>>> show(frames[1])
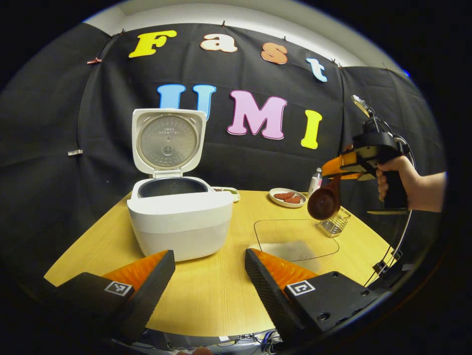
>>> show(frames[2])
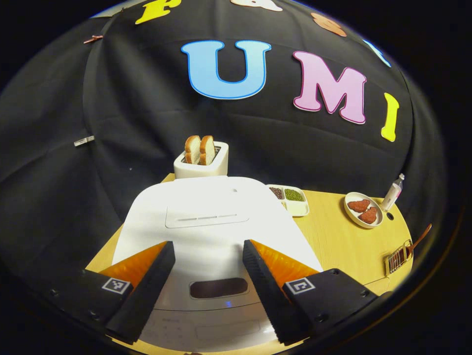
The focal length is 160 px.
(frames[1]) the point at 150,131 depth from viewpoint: 42 cm
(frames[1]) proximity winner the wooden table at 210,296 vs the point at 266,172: the wooden table at 210,296
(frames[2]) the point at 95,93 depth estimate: 38 cm
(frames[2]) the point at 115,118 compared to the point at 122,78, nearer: the point at 122,78
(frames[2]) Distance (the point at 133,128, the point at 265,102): 54 cm
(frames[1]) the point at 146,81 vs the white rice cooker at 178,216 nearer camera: the white rice cooker at 178,216
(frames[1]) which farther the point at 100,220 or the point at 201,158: the point at 201,158
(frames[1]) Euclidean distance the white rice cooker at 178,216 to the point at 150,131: 34 cm
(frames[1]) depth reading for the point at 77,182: 55 cm
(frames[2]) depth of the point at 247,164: 61 cm
